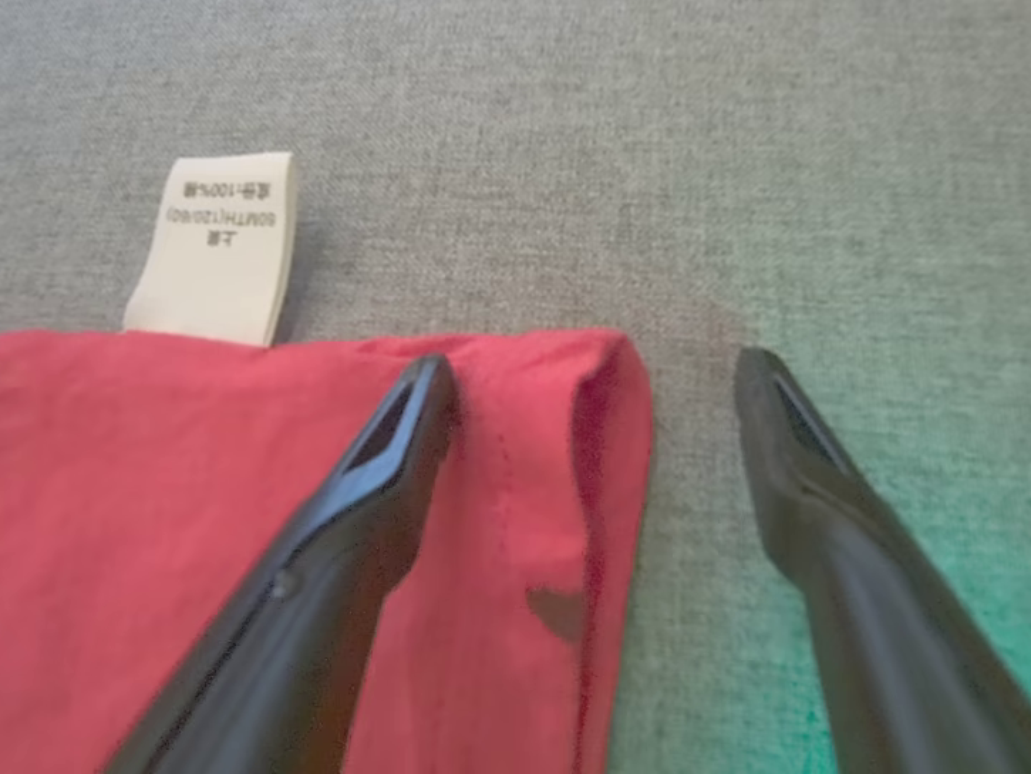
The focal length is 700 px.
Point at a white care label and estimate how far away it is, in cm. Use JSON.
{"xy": [218, 248], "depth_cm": 11.6}
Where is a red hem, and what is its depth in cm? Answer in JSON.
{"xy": [108, 347], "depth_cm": 11.4}
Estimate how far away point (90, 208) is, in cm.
13.4
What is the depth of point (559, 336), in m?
0.101
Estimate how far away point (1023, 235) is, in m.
0.104
